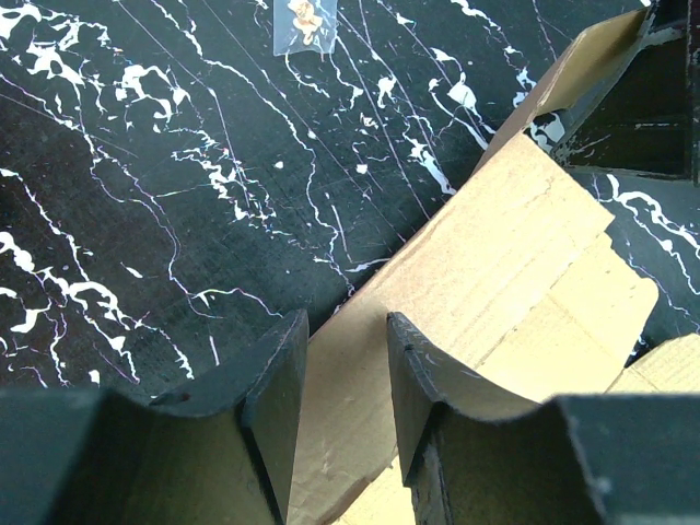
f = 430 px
- Next: depth of pixel <641, 222> minus depth of pixel <242, 420>. No need to be exact. Answer in a sentence.
- Compared with pixel <242, 420>, pixel <641, 222> is farther from the lens by 19cm.
- Let me know the depth of pixel <471, 351>. No need to be exact. Answer in a sentence.
- From where the picture was taken, pixel <471, 351> is about 15cm away.
- Report the point-to-point distance between pixel <576, 443> and pixel <641, 222>. No need to be exact. Answer in a sentence.
- The segment joining pixel <576, 443> and pixel <641, 222> has a length of 28cm.
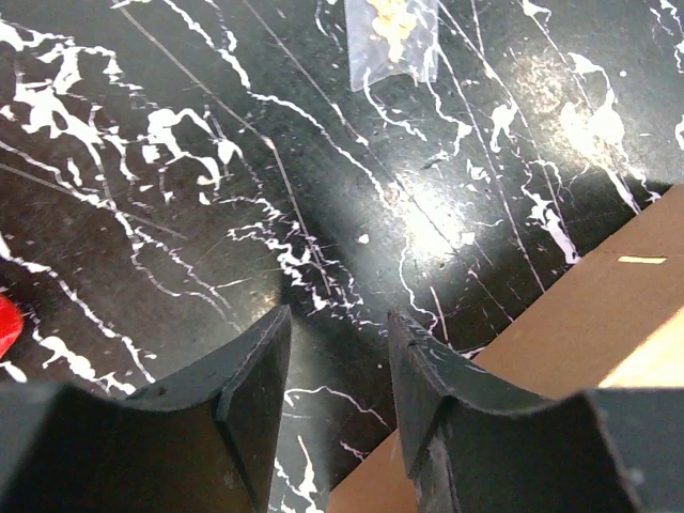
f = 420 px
- Next: depth of pixel <421, 259> minus depth of pixel <662, 419>. No need to be exact. Answer in a sentence.
- Compared with pixel <662, 419>, pixel <421, 259> is farther from the lens by 16cm.
- Let me know the depth of pixel <501, 133>. No need to be exact. Answer in a sentence.
- From where the picture was taken, pixel <501, 133> is about 19cm away.
- Report the point-to-point distance between pixel <252, 42> and pixel <421, 259>. No need to be exact. Answer in a sentence.
- The segment joining pixel <252, 42> and pixel <421, 259> has a length of 12cm.
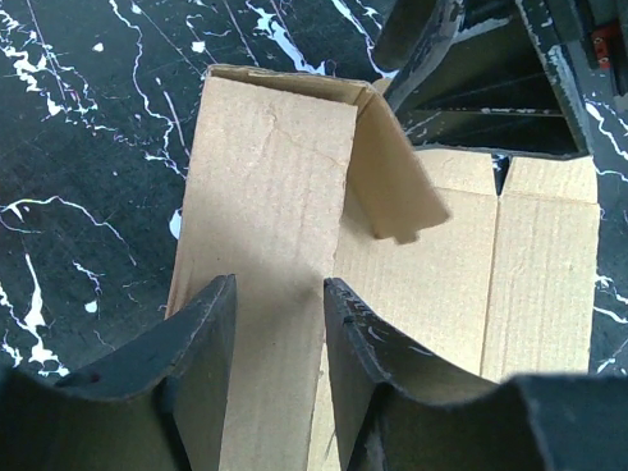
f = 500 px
- Next: depth of pixel <253, 13> minus depth of pixel <252, 434>. No need to be exact. Answer in a sentence.
- Compared with pixel <252, 434>, pixel <253, 13> is farther from the lens by 10cm.
- Let me know the depth of pixel <229, 288>. No need to be exact. Answer in a sentence.
- From where the picture was taken, pixel <229, 288> is about 14cm away.
- Report the point-to-point distance between pixel <76, 115> and pixel <252, 434>. No need to be exact. Answer in a sentence.
- The segment joining pixel <76, 115> and pixel <252, 434> has a length of 17cm.
